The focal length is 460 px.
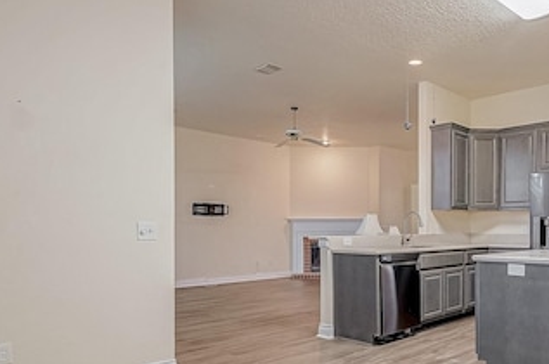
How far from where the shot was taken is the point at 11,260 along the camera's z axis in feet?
10.3

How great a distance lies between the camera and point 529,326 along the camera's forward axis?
2771 millimetres

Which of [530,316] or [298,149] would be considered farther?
[298,149]

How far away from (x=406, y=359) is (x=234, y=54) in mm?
3805

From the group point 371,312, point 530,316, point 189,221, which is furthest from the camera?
point 189,221

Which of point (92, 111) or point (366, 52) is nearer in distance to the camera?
point (92, 111)

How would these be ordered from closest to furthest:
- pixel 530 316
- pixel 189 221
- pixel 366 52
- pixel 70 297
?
pixel 530 316 → pixel 70 297 → pixel 366 52 → pixel 189 221

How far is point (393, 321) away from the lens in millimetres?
4235

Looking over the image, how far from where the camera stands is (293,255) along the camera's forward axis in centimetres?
1064

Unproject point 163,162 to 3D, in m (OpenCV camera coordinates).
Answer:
(-0.77, -0.12, 3.73)

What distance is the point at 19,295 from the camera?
313 centimetres

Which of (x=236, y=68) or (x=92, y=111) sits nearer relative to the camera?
(x=92, y=111)

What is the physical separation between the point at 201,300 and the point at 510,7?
588 centimetres

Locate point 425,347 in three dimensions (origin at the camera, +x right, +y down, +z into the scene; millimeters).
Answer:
(1390, 1535, 3919)

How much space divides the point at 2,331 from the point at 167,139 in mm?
1604

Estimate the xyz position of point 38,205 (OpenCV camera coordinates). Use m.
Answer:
(-1.39, 0.18, 3.25)

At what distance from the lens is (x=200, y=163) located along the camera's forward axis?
9686 millimetres

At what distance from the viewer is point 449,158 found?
5.58 metres

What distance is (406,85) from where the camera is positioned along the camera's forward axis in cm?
625

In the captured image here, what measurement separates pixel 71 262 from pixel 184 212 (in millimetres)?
6097

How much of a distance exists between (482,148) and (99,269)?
4.72 m

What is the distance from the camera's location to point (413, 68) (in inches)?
217

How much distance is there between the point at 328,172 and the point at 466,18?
6877mm
